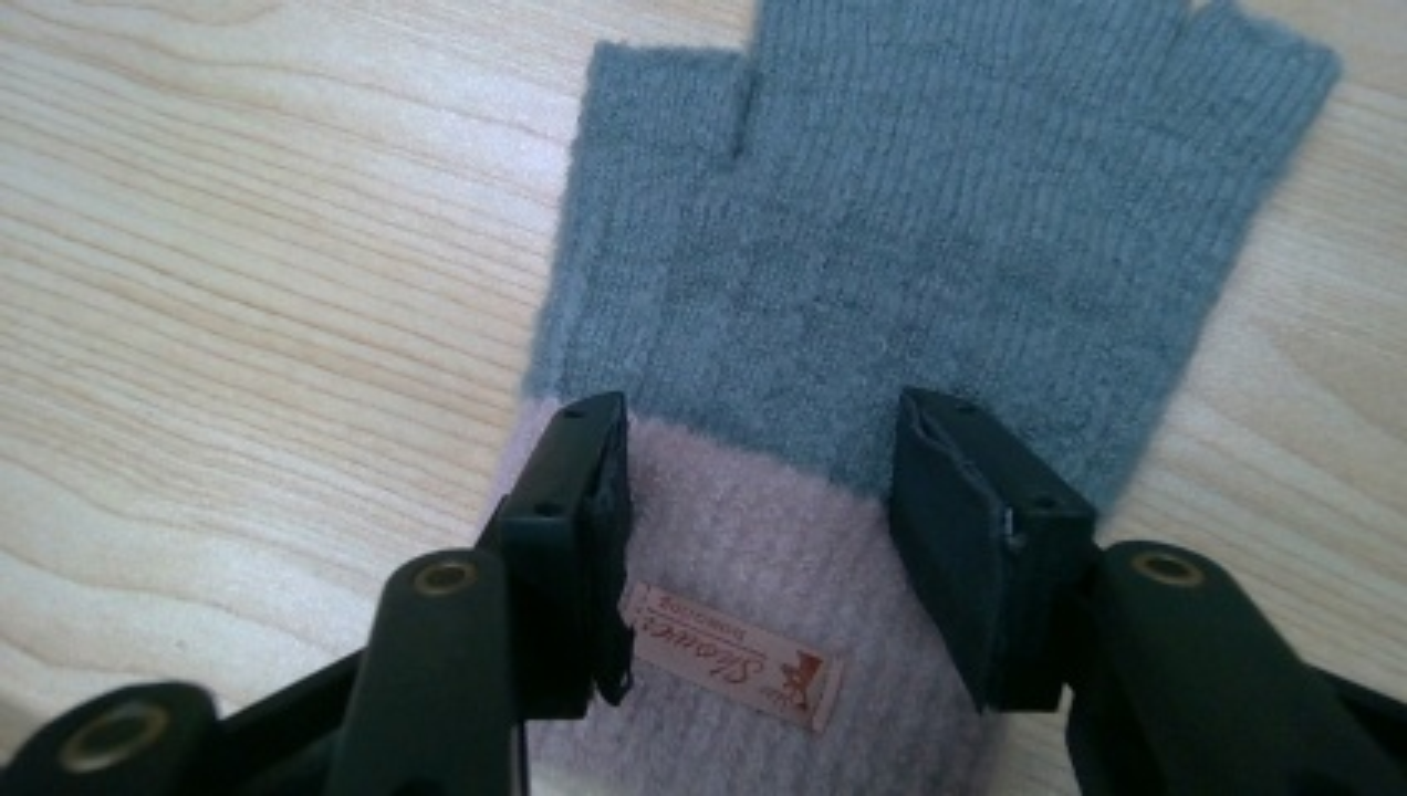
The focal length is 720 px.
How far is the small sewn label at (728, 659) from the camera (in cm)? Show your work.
Actual span: about 1.2 cm
Edge pixels: (717, 690), (742, 622)
Apparent span = sqrt((742 - 717)^2 + (690 - 622)^2) = 72 px
Distance from the camera = focal length * actual span / apparent span = 720 * 1.2 / 72 = 12.0 cm
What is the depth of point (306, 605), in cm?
12.5
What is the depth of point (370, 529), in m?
0.126
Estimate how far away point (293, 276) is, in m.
0.134
